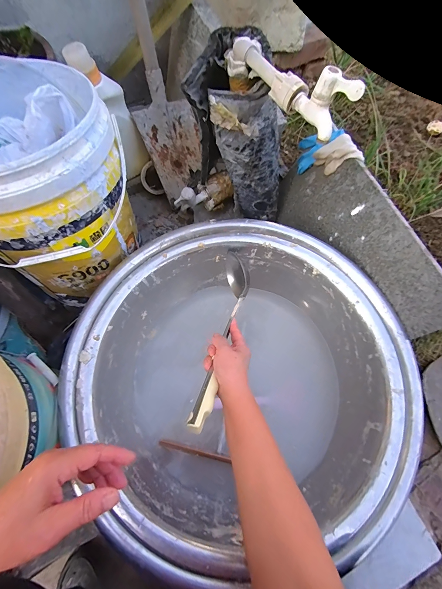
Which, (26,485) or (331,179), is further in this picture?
(331,179)

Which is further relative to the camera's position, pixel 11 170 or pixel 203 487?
pixel 203 487

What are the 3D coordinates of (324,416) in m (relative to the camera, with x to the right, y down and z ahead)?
(0.216, 0.255, 0.558)

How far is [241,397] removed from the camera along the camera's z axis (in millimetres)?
360

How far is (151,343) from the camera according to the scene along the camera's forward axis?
0.64m

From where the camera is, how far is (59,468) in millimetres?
228

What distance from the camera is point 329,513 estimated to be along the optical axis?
408 millimetres

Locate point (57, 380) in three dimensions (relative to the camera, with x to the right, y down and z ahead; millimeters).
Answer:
(-287, 152, 470)

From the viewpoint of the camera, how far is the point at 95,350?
497mm

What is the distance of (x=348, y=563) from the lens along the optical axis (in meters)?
0.37

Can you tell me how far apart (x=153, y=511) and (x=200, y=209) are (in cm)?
67.5

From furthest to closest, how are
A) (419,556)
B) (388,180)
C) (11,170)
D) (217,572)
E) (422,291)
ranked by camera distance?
1. (388,180)
2. (419,556)
3. (422,291)
4. (217,572)
5. (11,170)

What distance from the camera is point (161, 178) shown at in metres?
0.75

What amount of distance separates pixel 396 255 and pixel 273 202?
30.5 cm

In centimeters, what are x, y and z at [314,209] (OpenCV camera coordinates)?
(22.2, -20.3, 63.8)

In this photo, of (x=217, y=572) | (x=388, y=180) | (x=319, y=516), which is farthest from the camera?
(x=388, y=180)

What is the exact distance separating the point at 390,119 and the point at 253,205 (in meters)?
0.59

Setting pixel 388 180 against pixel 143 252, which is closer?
pixel 143 252

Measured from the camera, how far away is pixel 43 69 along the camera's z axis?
0.46m

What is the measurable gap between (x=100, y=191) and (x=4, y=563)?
0.43 meters

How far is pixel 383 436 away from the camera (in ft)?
1.44

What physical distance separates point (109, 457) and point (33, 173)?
1.162 ft

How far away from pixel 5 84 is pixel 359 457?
0.89 m
